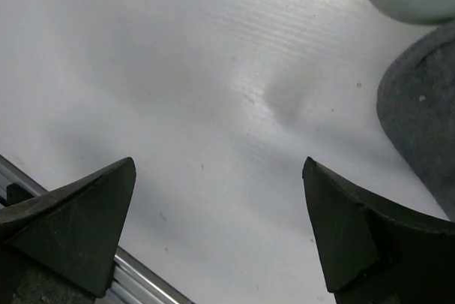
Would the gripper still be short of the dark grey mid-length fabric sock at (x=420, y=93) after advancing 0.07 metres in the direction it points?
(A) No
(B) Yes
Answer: A
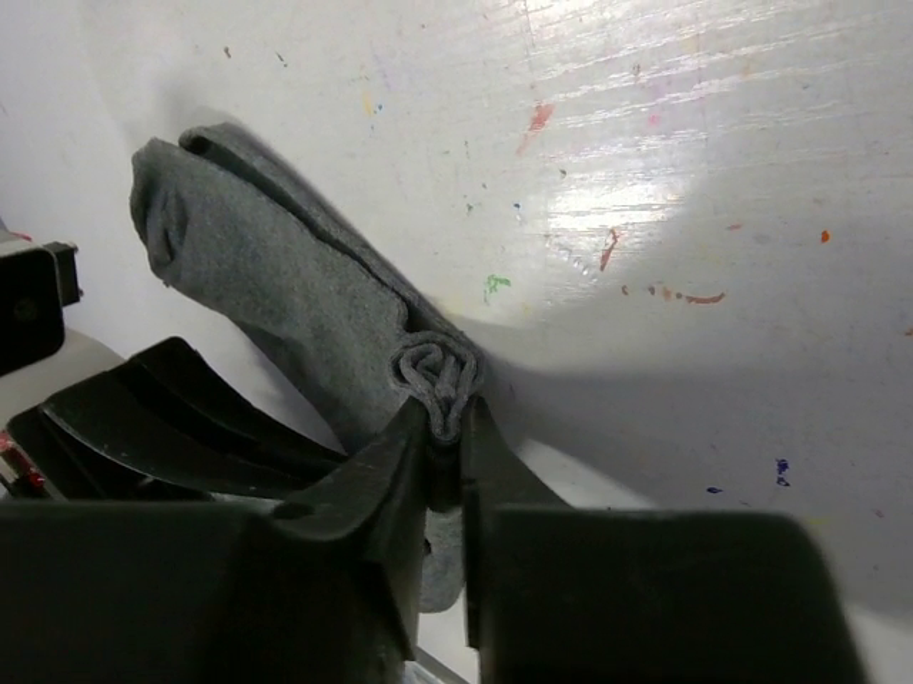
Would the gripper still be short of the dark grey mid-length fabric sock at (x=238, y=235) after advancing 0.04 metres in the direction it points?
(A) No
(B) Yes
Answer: B
